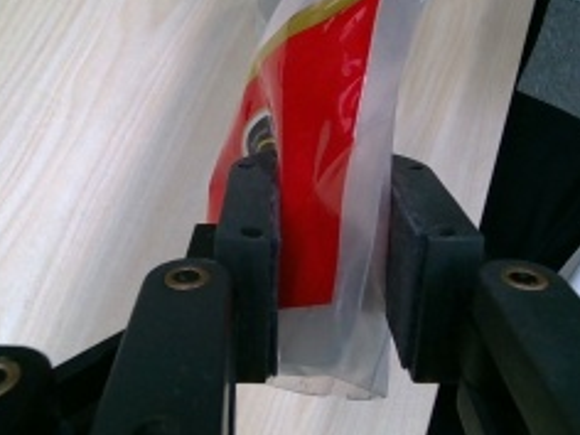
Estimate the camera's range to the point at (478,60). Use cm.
Around 37.0 centimetres.
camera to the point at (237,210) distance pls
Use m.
0.092 metres or so.
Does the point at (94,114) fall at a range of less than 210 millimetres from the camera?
No
